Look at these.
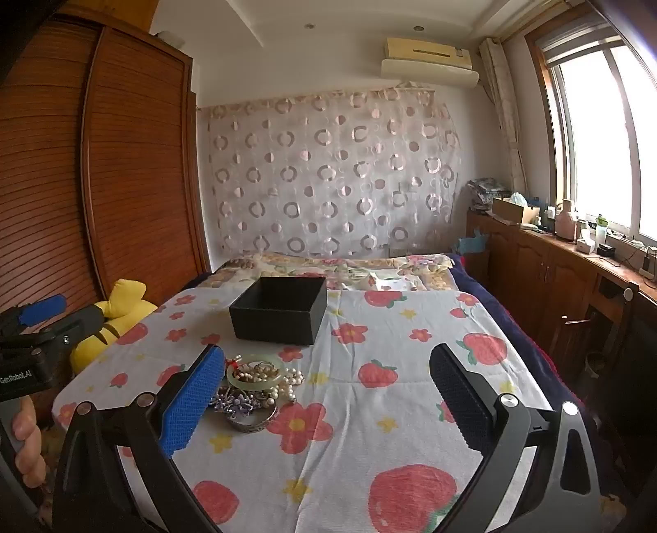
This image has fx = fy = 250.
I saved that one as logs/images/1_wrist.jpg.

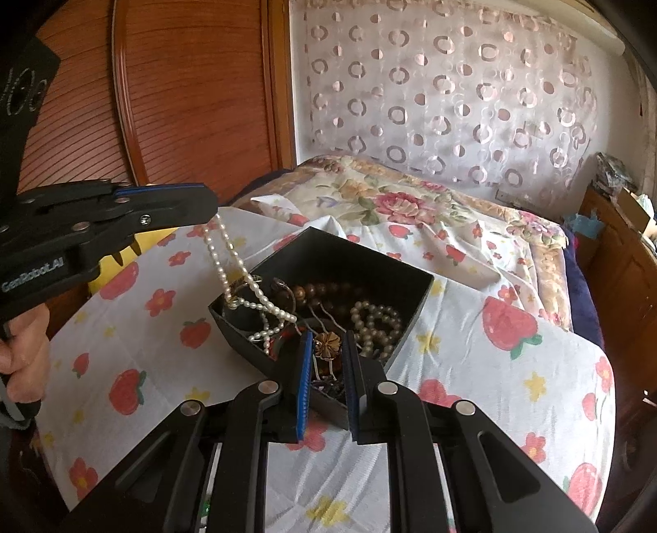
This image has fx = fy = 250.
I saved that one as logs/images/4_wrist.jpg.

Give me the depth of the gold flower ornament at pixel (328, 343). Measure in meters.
0.126 meters.
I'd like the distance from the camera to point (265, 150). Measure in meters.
1.103 meters.
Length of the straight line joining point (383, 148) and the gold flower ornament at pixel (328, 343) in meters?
1.987 meters.
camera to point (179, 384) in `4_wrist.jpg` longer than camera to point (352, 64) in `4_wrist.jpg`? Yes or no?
No.
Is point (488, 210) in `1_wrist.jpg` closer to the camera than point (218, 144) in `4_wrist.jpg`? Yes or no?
No.
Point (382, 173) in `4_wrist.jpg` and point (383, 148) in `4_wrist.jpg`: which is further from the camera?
Point (383, 148) in `4_wrist.jpg`.
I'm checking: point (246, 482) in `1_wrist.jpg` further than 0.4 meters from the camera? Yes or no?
No.
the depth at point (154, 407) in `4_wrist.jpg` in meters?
0.161 meters.
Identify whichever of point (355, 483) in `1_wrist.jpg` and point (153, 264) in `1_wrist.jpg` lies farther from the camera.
Point (153, 264) in `1_wrist.jpg`.
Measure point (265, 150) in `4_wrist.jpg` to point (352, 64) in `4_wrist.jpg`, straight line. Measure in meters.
1.126 meters.
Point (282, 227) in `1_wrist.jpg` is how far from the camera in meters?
2.227 meters.
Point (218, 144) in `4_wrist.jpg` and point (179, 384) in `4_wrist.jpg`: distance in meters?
0.966 meters.
